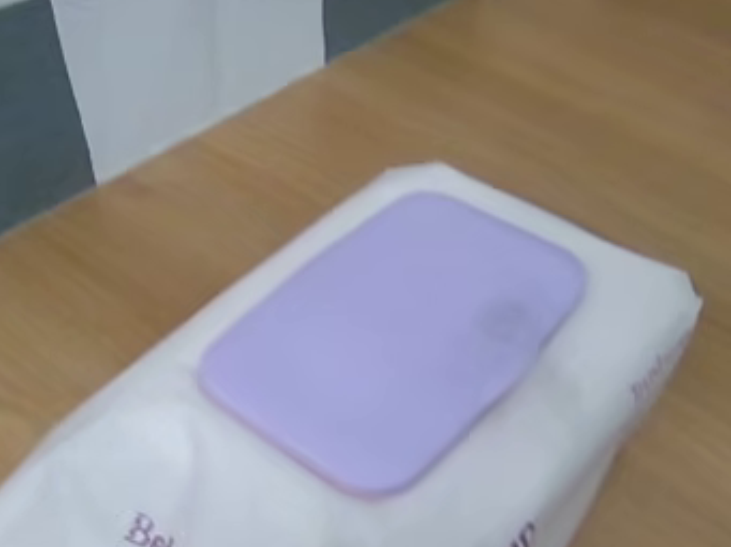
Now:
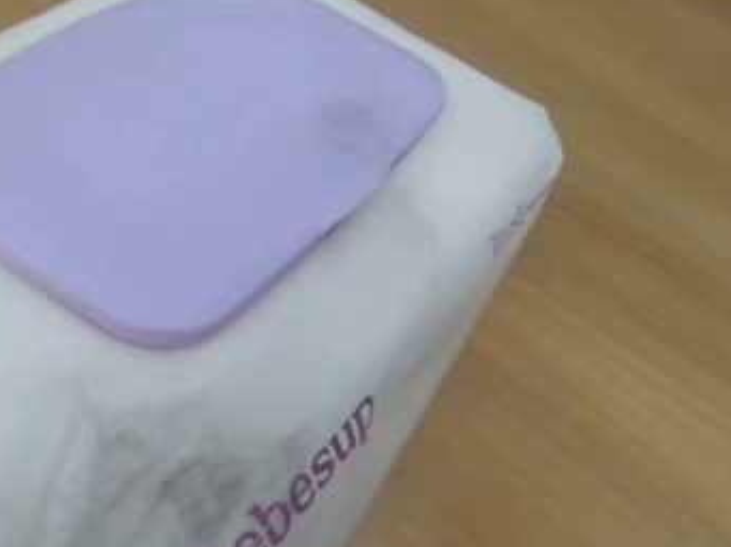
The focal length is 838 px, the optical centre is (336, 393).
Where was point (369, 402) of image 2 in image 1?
[531, 526]
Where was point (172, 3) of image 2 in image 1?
[378, 232]
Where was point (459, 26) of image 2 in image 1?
[630, 167]
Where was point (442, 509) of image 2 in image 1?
out of view
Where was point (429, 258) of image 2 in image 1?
[574, 415]
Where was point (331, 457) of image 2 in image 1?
out of view
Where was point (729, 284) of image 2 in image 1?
out of view
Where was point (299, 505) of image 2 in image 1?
out of view
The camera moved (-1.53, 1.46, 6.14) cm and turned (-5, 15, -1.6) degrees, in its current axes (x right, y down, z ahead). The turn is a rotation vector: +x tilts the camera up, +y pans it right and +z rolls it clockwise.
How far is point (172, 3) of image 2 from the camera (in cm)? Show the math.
Same point in image 1: (378, 232)
Lens distortion: small
Without the rotation = (378, 232) rotated by (5, -15, 1.6) degrees = (160, 148)
Disparity in y = 148 - 3 = 145 px
Pixels from centre = 148 - 393 = -245 px
Depth = (focal length * move down - pixels from centre * move ahead) / disparity = (838 * 1.46 - (-245) * 6.14) / 145 = (1223.48 - (-1504.3)) / 145 = 2727.78 / 145 = 18.8 cm
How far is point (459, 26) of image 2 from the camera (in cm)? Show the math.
Same point in image 1: (630, 167)
Lens distortion: small
Without the rotation = (630, 167) rotated by (5, -15, 1.6) degrees = (411, 106)
Disparity in y = 106 - 26 = 80 px
Pixels from centre = 106 - 393 = -287 px
Depth = (focal length * move down - pixels from centre * move ahead) / disparity = (838 * 1.46 - (-287) * 6.14) / 80 = (1223.48 - (-1762.18)) / 80 = 2985.66 / 80 = 37.3 cm
